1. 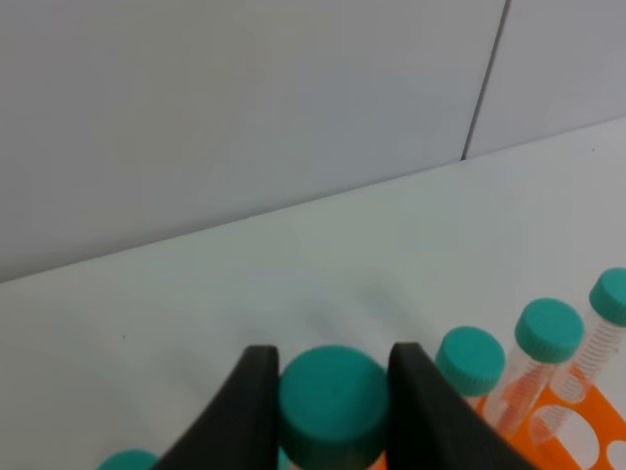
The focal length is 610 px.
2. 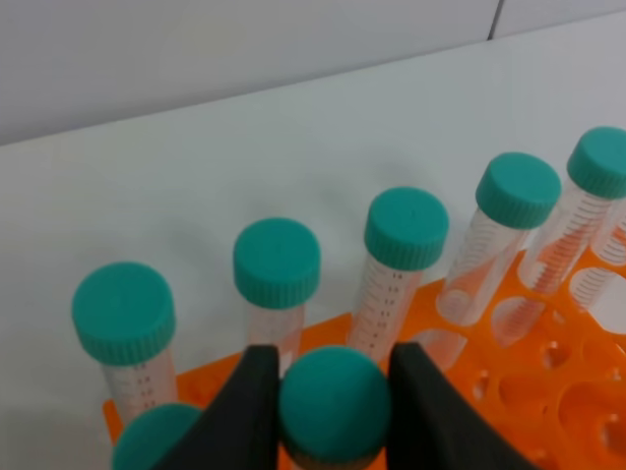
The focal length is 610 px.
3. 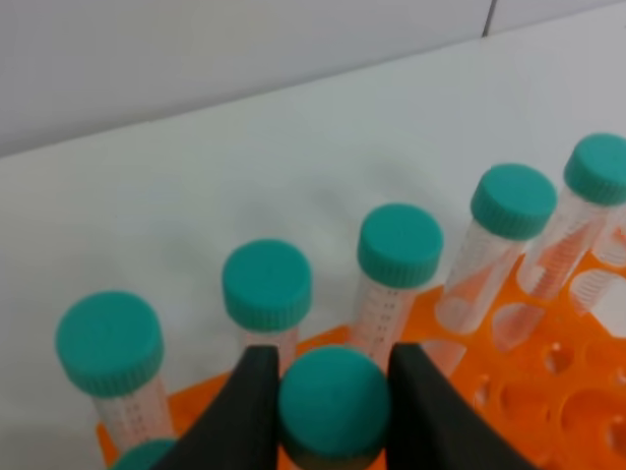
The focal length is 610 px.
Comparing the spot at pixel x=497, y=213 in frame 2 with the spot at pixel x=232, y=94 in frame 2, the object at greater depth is the spot at pixel x=232, y=94 in frame 2.
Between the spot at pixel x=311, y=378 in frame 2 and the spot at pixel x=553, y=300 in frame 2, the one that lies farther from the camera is the spot at pixel x=553, y=300 in frame 2.
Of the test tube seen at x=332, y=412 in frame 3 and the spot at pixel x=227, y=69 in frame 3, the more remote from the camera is the spot at pixel x=227, y=69 in frame 3.
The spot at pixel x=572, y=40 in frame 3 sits 453 mm from the camera.
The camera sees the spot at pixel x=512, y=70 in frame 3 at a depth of 421 mm.
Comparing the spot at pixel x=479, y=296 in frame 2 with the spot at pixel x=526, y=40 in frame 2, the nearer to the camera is the spot at pixel x=479, y=296 in frame 2.
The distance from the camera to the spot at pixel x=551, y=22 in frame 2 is 469 mm.
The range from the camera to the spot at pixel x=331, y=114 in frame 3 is 377 mm.
